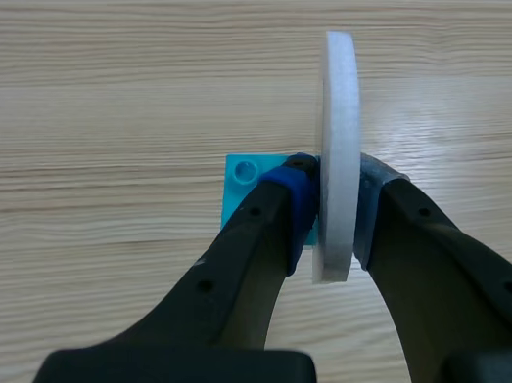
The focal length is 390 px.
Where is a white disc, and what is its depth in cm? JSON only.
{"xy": [341, 95], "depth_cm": 11.7}
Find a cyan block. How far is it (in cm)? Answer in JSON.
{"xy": [246, 168], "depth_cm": 16.4}
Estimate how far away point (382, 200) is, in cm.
12.6
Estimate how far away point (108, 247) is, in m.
0.204
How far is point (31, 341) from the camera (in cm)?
18.1
